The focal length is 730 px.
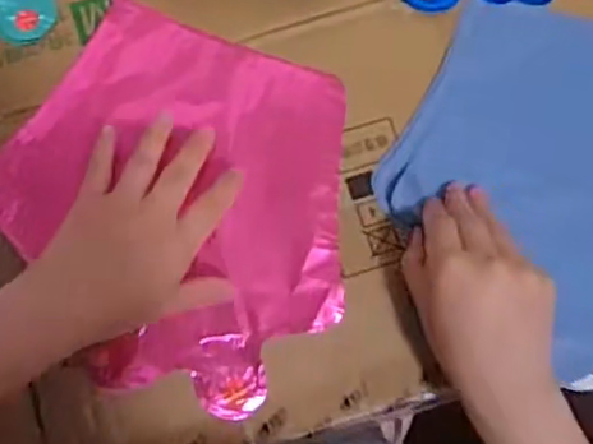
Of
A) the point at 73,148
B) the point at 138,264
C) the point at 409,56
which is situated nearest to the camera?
the point at 138,264

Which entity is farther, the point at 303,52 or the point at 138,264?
the point at 303,52

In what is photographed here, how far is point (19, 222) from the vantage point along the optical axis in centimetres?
44.5

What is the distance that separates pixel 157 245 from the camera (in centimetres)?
40.1

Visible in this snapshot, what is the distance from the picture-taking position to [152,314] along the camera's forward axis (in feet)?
1.317

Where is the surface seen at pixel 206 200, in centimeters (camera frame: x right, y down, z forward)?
(-5.2, -1.2, 42.1)

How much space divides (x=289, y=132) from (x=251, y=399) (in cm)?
16.9

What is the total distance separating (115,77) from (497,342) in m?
0.276

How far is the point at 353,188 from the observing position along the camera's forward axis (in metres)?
0.484

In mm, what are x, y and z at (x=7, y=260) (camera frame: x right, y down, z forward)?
(-182, 25, 445)

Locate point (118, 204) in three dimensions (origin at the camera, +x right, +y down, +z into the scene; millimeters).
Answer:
(-99, -9, 399)

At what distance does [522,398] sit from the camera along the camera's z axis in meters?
0.426

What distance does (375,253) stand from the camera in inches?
18.91

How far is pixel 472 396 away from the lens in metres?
0.432

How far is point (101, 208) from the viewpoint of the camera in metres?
0.397

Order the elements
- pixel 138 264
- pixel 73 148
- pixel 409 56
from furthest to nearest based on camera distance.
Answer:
1. pixel 409 56
2. pixel 73 148
3. pixel 138 264

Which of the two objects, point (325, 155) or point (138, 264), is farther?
point (325, 155)

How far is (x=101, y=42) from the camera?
46.3 cm

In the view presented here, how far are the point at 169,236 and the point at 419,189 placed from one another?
172 mm

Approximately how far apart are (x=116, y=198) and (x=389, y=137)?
0.187 metres

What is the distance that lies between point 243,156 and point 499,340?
18.1cm

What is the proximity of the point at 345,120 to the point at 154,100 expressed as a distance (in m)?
0.126
